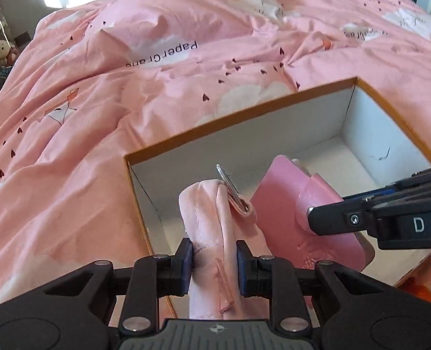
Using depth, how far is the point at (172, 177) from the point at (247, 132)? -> 3.8 inches
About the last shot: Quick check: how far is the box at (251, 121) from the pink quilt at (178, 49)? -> 15.9 inches
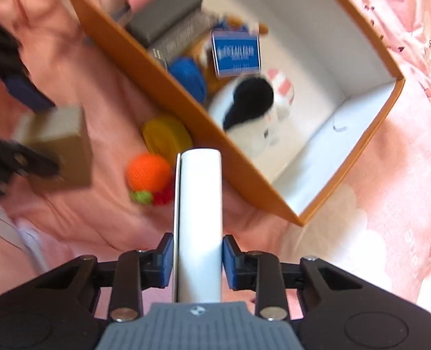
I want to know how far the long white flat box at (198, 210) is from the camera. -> 5.4 inches
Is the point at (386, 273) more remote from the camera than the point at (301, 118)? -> no
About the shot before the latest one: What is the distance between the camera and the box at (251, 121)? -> 11.0 inches
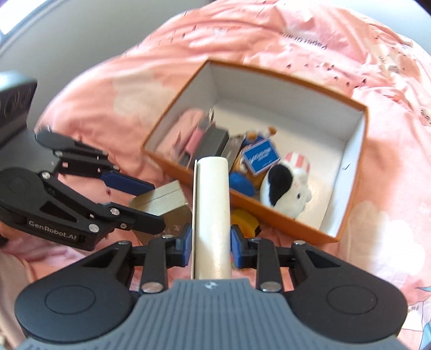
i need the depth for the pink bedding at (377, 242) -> 7.4 inches
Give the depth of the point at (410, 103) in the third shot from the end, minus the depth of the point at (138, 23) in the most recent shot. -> -31.9 inches
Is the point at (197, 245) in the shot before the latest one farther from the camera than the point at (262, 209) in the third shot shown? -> no
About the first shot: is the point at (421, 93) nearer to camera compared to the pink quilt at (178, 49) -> yes
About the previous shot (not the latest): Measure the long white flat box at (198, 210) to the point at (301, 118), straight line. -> 8.7 inches
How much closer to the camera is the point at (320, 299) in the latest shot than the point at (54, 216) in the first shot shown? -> 7.6 inches
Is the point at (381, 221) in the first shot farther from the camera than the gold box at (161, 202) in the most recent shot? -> no
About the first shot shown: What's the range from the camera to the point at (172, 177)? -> 11.6 inches
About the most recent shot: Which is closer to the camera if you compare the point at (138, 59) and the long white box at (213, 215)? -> the long white box at (213, 215)
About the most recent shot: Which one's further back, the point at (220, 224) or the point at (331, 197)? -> the point at (331, 197)
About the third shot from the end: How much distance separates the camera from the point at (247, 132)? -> 11.4 inches
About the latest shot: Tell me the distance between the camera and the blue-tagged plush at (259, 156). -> 11.0 inches
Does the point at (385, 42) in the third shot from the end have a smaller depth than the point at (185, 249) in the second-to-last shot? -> no
